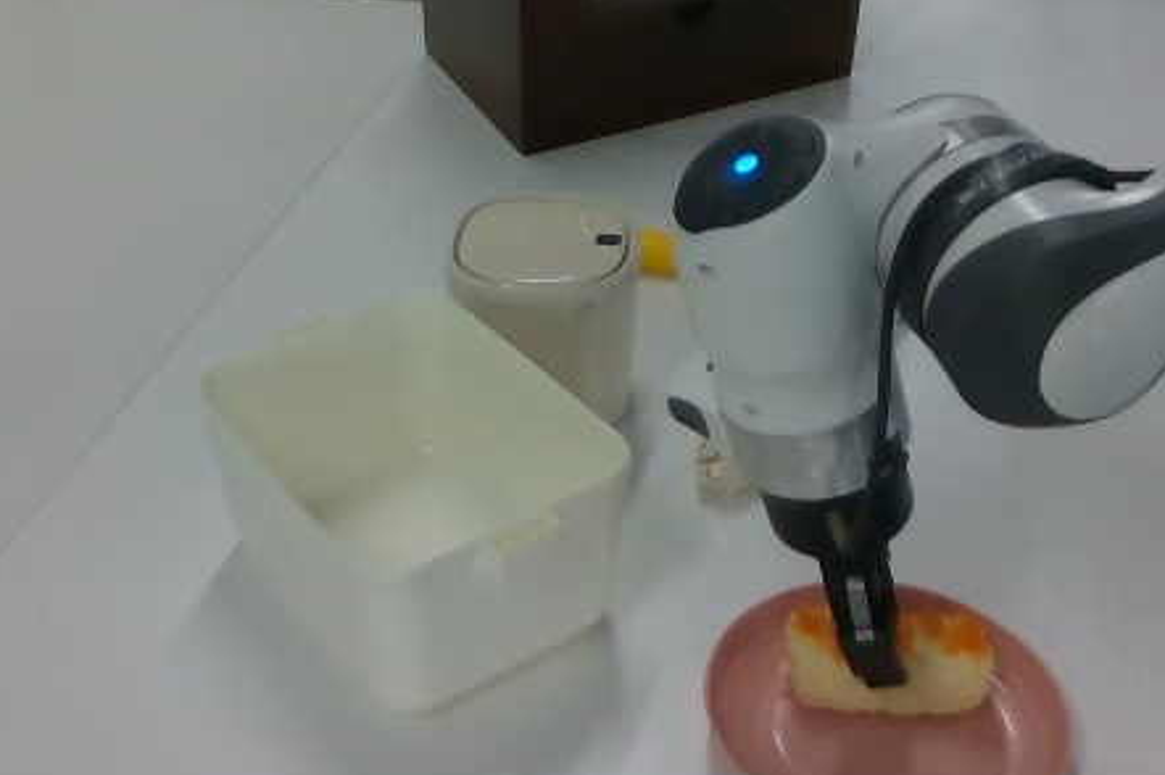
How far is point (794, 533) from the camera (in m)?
0.817
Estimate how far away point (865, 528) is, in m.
0.803
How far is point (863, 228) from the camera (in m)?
0.708
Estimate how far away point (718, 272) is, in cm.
69.9
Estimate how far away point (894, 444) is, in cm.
77.4
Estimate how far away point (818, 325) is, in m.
0.707
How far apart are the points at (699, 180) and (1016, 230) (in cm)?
13.4
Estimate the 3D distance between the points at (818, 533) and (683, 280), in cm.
16.8
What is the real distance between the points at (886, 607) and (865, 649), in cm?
4.6
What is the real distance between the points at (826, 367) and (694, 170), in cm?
10.7
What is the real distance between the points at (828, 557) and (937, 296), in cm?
18.8
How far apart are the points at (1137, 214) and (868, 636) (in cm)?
27.1
